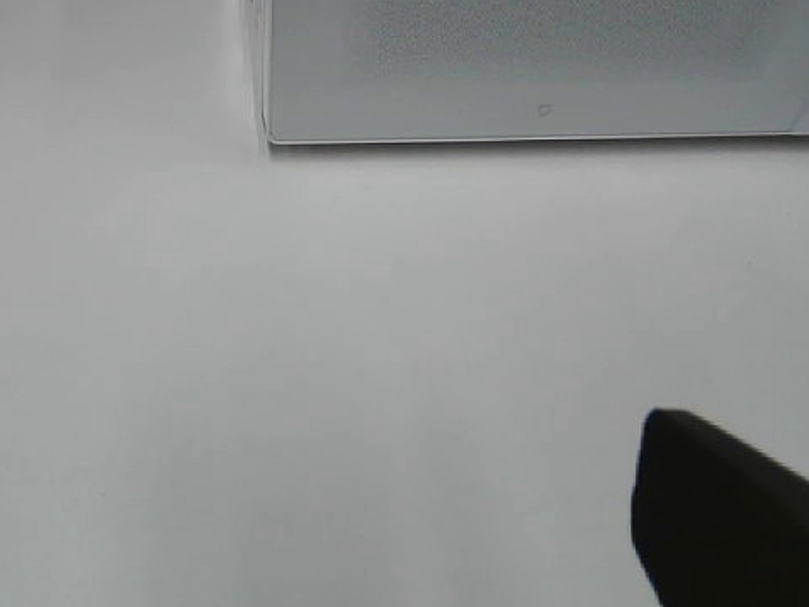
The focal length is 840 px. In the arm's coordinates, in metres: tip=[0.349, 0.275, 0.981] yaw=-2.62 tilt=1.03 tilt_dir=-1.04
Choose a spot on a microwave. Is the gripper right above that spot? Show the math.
Microwave: pixel (566, 12)
Going straight down, the gripper lands: below the picture
Offset right in the picture ≈ 0.145 m
Offset up in the picture ≈ 0.345 m
Picture right, in the arm's axes = (cos(yaw), sin(yaw)) = (cos(-2.62), sin(-2.62)) = (-0.867, -0.498)
Picture up, in the arm's axes = (-sin(yaw), cos(yaw)) = (0.498, -0.867)
Move = offset right × picture right + offset up × picture up = 0.145 × (-0.867, -0.498) + 0.345 × (0.498, -0.867) = (0.046, -0.371) m
New position = tip + move = (0.349, 0.275) + (0.046, -0.371) = (0.395, -0.096) m
Length of the move = √(0.046² + (-0.371)²) = 0.374 m
Lined up (within 0.02 m)? 0.374 ≥ 0.02, so no
